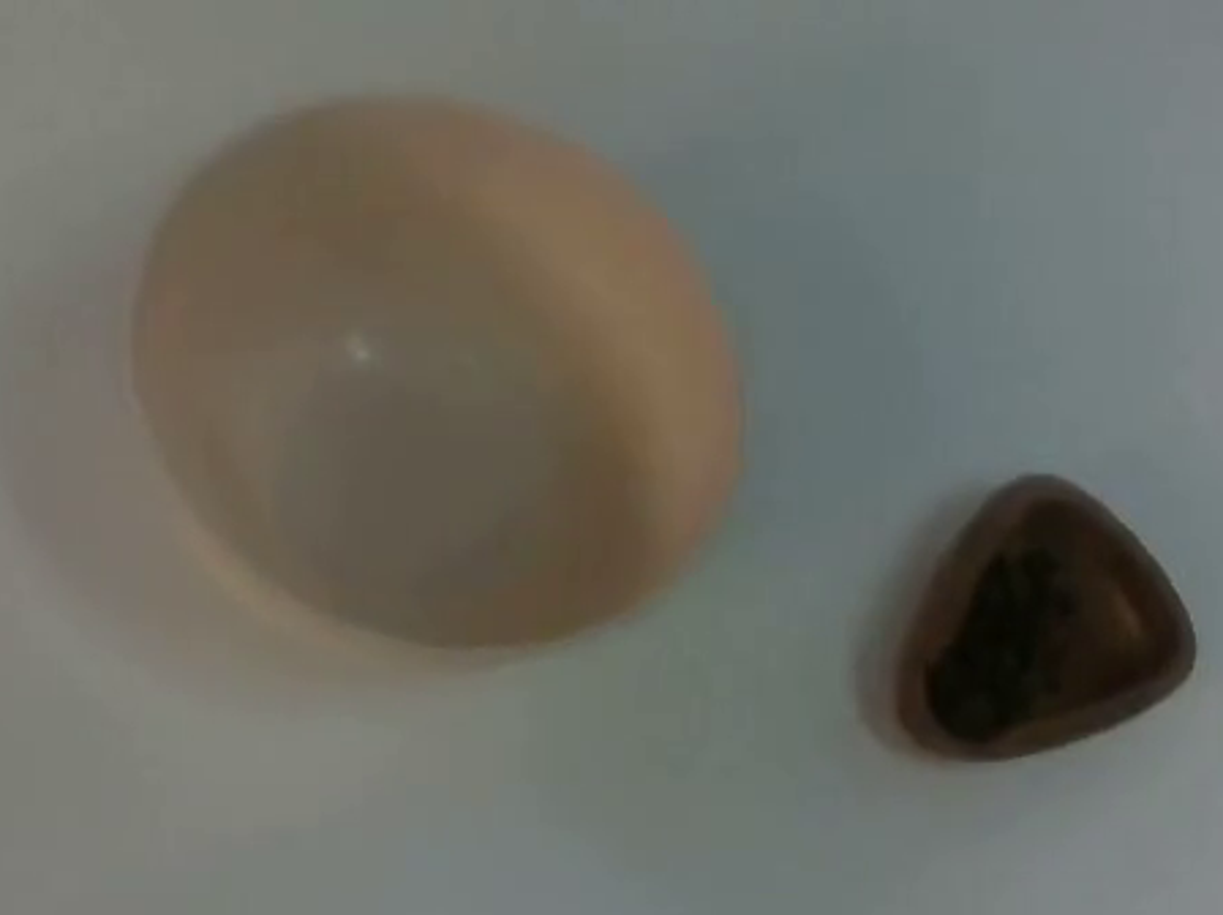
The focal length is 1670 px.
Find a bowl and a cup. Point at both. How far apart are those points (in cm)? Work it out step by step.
Bowl: pixel (437, 371), depth ≈ 46.8 cm
Cup: pixel (1041, 616), depth ≈ 47.7 cm
Offset in the image plane ≈ 18.5 cm
Depth offset = 47.7 - 46.8 = 0.9 cm
Total distance = sqrt(offset in the image plane^2 + depth offset^2) = sqrt(18.5^2 + 0.9^2) = 18.5 cm
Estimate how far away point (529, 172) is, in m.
0.434
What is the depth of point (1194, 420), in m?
0.539
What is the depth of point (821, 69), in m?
0.549
